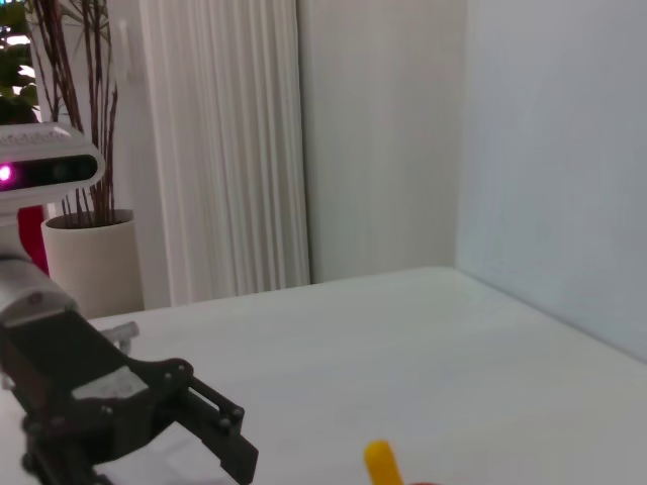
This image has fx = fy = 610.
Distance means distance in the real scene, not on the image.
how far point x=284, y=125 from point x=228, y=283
420 millimetres
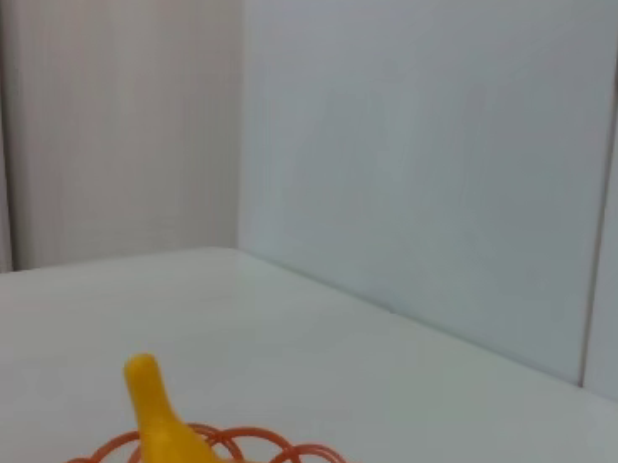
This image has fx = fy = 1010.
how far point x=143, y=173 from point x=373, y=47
490 millimetres
